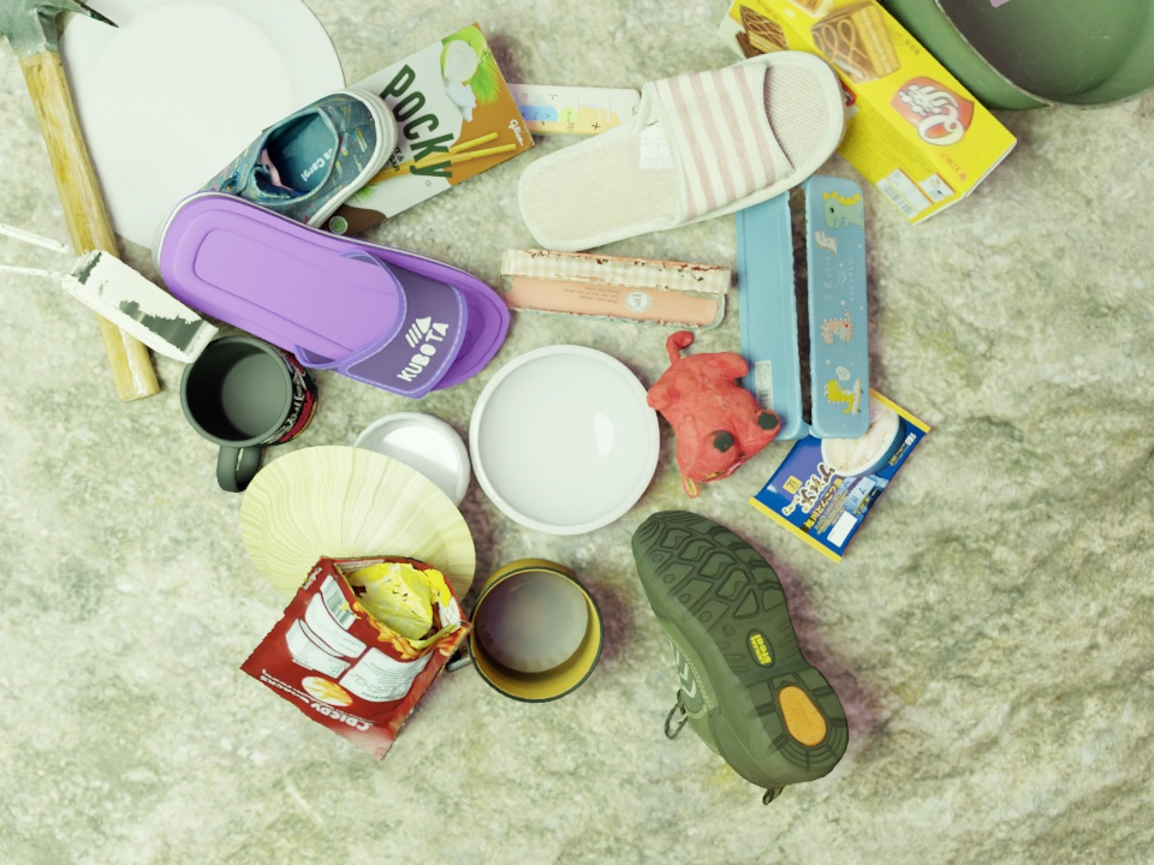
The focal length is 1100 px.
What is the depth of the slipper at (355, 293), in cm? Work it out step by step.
Edges: (158, 245), (496, 353)
Physical size parallel to the image plane: about 25.8 cm
Size in pixels = sqrt((496 - 158)^2 + (353 - 245)^2) = 355 px
Depth = focal length * physical size / size in pixels = 1100 * 25.8 / 355 = 79.9 cm
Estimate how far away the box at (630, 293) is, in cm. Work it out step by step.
Edges: (501, 276), (725, 299)
Physical size parallel to the image plane: about 18.0 cm
Size in pixels = sqrt((725 - 501)^2 + (299 - 276)^2) = 225 px
Depth = focal length * physical size / size in pixels = 1100 * 18.0 / 225 = 88.0 cm
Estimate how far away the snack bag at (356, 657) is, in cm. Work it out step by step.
Edges: (424, 562), (314, 721)
Physical size parallel to the image plane: about 14.5 cm
Size in pixels = sqrt((424 - 314)^2 + (721 - 562)^2) = 193 px
Depth = focal length * physical size / size in pixels = 1100 * 14.5 / 193 = 82.6 cm
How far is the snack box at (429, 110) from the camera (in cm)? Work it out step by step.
Edges: (323, 225), (525, 123)
Physical size parallel to the image plane: about 17.8 cm
Size in pixels = sqrt((525 - 323)^2 + (225 - 123)^2) = 226 px
Depth = focal length * physical size / size in pixels = 1100 * 17.8 / 226 = 86.6 cm
